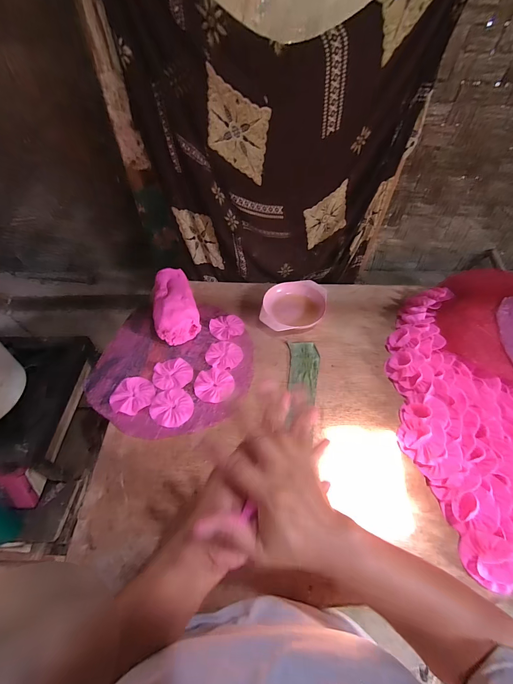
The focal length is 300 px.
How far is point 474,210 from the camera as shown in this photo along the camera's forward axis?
0.826 metres

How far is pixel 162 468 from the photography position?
49.9cm

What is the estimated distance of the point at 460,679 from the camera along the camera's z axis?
27.7 cm

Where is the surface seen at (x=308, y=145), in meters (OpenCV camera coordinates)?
(0.099, -0.373, 0.573)

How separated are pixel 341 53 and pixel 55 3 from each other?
1.632ft

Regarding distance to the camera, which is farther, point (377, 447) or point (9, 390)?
point (9, 390)

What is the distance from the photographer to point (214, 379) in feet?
1.975

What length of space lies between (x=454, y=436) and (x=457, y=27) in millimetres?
729

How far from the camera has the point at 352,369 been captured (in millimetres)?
656

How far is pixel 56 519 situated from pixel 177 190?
0.736m

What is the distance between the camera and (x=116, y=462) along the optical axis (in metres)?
0.497

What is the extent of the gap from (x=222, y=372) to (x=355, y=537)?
1.262 ft

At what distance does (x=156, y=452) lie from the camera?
0.512 meters

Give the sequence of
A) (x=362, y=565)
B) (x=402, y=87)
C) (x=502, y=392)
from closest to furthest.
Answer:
(x=362, y=565)
(x=402, y=87)
(x=502, y=392)

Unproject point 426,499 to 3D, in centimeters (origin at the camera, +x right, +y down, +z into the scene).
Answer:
(27.5, 25.5, 48.8)

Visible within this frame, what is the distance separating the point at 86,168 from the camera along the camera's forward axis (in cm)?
73.2

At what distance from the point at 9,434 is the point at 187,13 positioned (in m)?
0.794

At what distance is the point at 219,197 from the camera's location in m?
0.634

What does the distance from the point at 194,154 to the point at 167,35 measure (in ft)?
0.518

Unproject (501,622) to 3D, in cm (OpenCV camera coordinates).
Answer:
(23.2, 26.5, 28.5)

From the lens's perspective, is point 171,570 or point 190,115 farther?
point 190,115

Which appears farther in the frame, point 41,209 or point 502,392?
point 41,209

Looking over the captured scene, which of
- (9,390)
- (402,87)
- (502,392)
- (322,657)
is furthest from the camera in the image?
(9,390)
